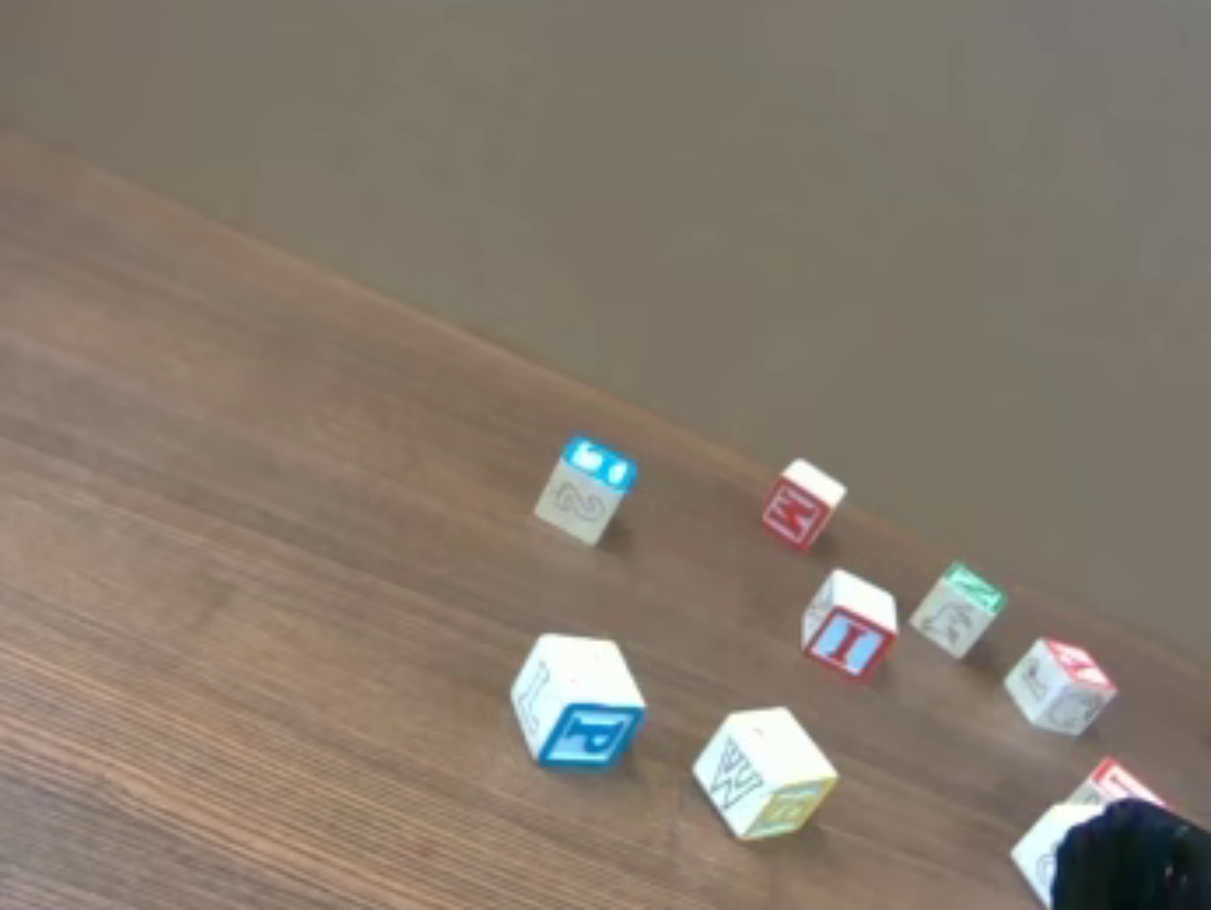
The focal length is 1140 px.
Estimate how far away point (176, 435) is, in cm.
43.7
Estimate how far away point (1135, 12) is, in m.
0.516
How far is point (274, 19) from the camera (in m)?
0.563
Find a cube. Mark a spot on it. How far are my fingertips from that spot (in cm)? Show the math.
Where the fingertips would meet: pixel (532, 863), depth ≈ 9.5 cm
Cube: pixel (761, 768), depth ≈ 36.7 cm
Ahead = object depth - fingertip depth = 36.7 - 9.5 = 27.2 cm
Right of the fingertips ≈ 7.1 cm
Down from the fingertips ≈ 6.5 cm
Straight-line distance = √(ahead² + right² + down²) = √(27.2² + 7.1² + 6.5²) = 28.9 cm
